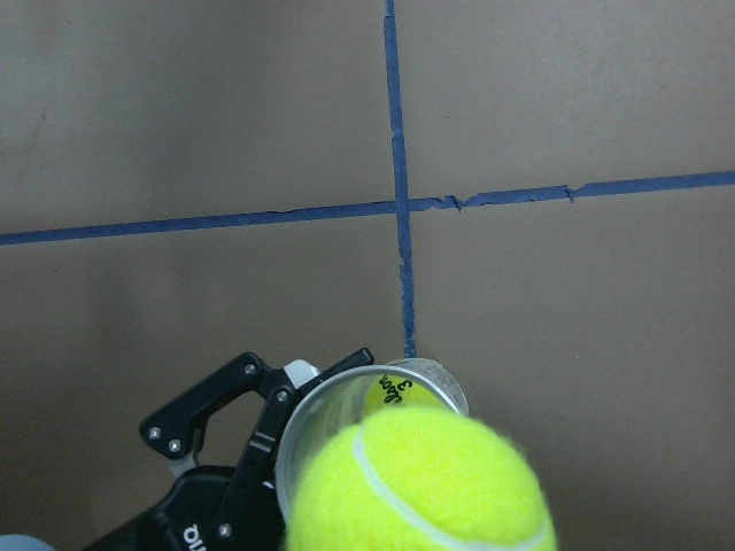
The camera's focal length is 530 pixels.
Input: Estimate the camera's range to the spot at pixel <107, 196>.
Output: about 0.460 m
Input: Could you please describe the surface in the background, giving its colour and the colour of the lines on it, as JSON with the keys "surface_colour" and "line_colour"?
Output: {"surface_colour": "brown", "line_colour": "blue"}
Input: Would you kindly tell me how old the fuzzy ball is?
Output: I'm sorry, but the photo can't show how old the ball is.
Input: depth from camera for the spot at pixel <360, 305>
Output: about 0.414 m
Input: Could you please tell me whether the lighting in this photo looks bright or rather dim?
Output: The lighting looks rather dim, with the corners of the photo darker than the middle.
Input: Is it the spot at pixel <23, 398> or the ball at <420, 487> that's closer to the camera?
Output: the ball at <420, 487>
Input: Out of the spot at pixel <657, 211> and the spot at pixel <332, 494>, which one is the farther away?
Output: the spot at pixel <657, 211>
